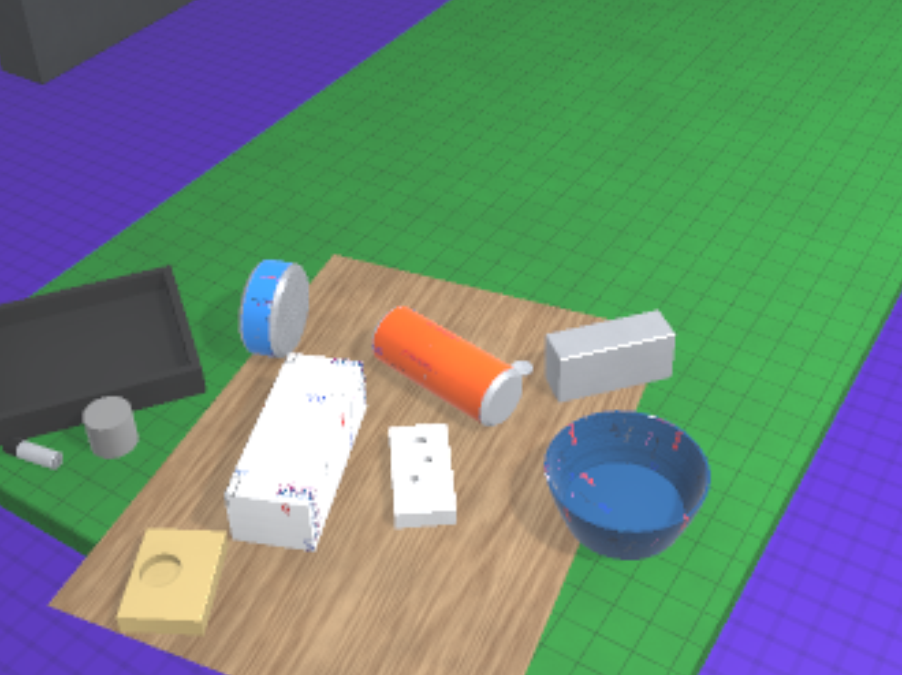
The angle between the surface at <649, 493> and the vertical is 90 deg.
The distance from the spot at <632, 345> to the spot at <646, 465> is 10.7 cm.
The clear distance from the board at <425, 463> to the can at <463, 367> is 1.9 cm.
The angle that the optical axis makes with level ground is 41 deg.
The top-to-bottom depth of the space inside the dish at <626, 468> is 4.2 cm.
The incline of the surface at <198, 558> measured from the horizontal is 0 deg.
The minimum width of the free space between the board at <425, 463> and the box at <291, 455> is 2.9 cm.
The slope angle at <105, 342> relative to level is 0 deg.
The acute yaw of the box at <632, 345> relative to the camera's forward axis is 75 deg.
